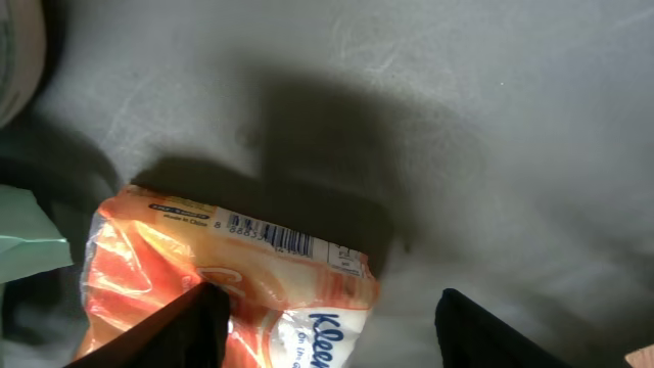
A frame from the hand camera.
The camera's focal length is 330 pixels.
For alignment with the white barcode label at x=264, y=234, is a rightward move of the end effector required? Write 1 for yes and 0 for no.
0
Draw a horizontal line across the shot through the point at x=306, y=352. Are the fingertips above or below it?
Above.
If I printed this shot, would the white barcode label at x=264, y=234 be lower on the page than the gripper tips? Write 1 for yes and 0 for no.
0.
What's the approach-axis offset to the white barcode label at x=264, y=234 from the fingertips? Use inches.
Approximately 0.2 in.
